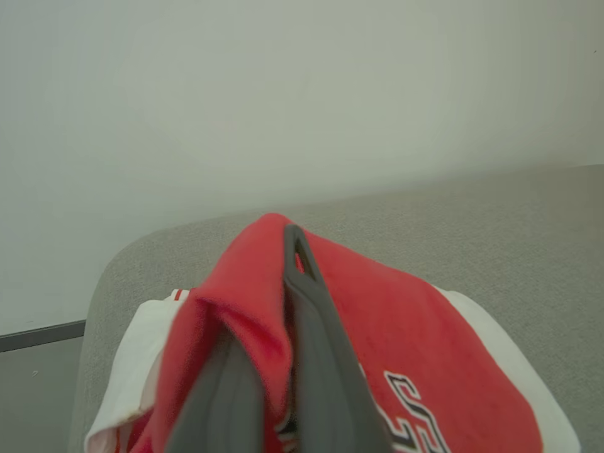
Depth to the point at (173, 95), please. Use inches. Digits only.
14.6
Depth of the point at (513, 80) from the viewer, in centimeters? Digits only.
51.8
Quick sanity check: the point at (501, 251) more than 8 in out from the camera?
yes
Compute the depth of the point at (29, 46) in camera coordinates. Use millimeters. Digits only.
286
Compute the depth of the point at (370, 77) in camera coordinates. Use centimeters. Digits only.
43.9
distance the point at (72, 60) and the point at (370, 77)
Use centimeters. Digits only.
37.0
